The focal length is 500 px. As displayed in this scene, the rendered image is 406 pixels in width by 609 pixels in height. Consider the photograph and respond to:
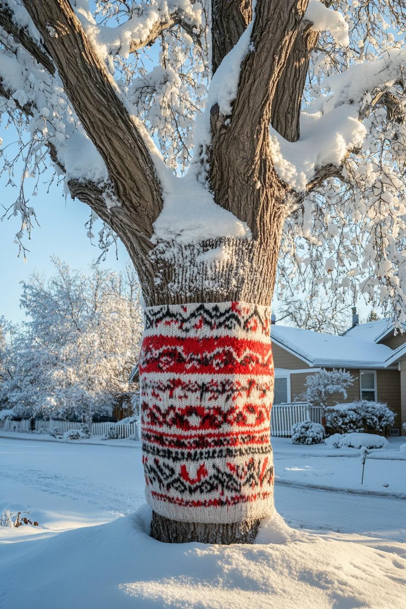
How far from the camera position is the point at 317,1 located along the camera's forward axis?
3.64m

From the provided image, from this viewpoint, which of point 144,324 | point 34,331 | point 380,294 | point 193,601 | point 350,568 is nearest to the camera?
point 193,601

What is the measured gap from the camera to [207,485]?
10.2ft

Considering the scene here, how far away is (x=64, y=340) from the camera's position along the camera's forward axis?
90.2 feet

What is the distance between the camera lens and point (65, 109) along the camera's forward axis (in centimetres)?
483

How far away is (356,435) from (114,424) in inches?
513

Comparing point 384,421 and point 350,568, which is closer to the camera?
point 350,568

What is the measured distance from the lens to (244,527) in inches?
128

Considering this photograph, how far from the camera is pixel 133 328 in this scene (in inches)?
1164

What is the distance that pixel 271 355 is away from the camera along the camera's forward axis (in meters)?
3.55

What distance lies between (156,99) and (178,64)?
3.65 ft

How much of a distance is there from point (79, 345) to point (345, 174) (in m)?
24.0

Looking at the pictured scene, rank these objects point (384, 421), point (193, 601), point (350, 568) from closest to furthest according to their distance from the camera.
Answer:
1. point (193, 601)
2. point (350, 568)
3. point (384, 421)

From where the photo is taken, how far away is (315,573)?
280 centimetres

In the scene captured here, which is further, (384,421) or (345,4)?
(384,421)

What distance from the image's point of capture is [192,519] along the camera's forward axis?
317 cm

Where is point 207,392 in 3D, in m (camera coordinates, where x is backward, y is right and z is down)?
(-3.14, 0.03, 0.55)

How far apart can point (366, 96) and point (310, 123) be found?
480mm

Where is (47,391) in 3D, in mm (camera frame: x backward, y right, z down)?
(-26672, -8240, 4594)

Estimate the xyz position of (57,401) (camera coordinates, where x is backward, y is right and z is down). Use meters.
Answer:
(-25.70, -7.41, 4.96)

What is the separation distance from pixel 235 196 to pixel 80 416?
2692 centimetres

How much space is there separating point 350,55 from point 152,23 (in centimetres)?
264
